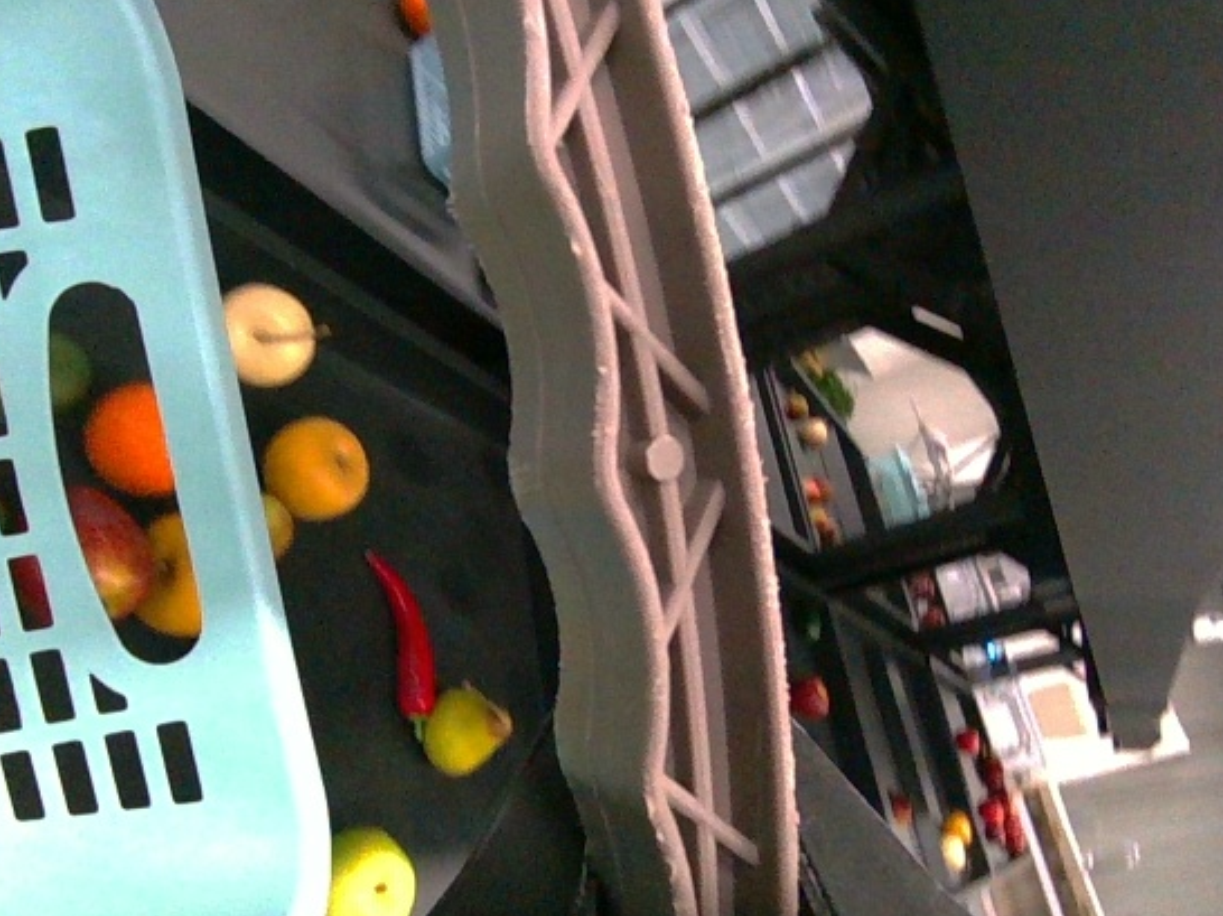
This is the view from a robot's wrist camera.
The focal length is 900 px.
### Give me the width of the lemon at x=467, y=726, please. Reply in plain English.
Edge to edge, the lemon at x=467, y=726 spans 6.2 cm.

### Which would the camera see as farther away: the lemon at x=467, y=726 or the teal basket at x=97, y=823? Reply in plain English.
Of the lemon at x=467, y=726 and the teal basket at x=97, y=823, the one sitting further away is the lemon.

### Q: distance between the lemon at x=467, y=726 and the teal basket at x=97, y=823? Reply in plain English.
The estimated distance from the teal basket at x=97, y=823 to the lemon at x=467, y=726 is 52.4 cm.

### Work out how far the red chili is from the camera's viewpoint. Reply in plain English.
Judging by eye, the red chili is 76.2 cm from the camera.

